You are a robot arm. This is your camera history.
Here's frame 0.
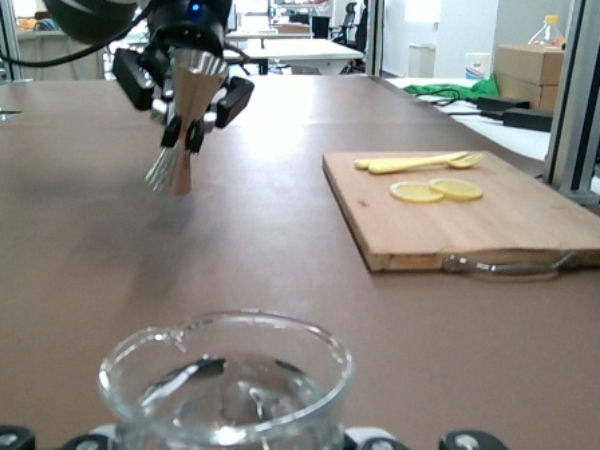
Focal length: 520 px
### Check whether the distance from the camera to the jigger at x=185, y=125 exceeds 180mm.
Yes.

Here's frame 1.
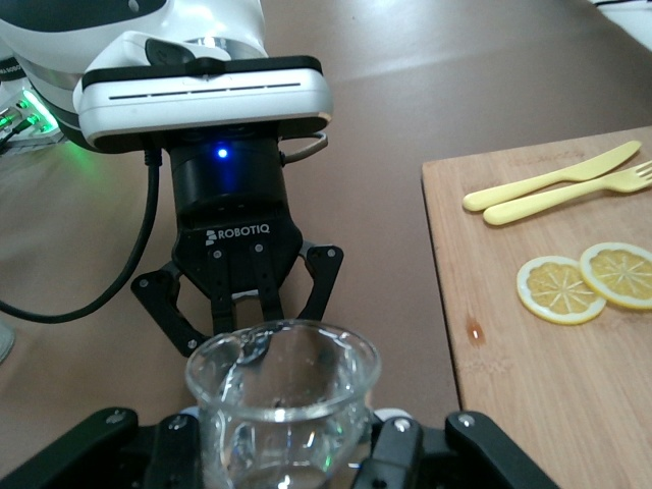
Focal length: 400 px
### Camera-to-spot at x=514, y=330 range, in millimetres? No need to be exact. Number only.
273

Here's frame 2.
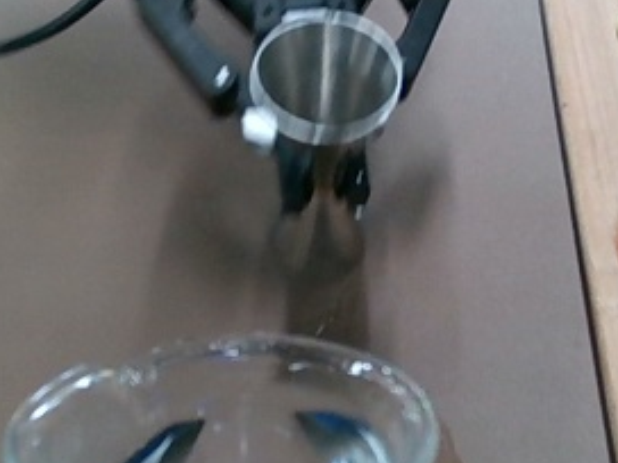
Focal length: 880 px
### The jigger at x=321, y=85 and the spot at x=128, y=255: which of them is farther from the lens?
spot at x=128, y=255

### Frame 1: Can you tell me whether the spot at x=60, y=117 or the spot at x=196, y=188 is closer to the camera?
spot at x=196, y=188

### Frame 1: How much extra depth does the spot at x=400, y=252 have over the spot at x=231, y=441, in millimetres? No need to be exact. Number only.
265

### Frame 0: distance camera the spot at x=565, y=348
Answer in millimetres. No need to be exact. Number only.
338

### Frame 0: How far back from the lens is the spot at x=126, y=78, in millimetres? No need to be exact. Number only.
443

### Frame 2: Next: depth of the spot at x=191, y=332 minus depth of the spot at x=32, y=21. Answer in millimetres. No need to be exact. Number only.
-217

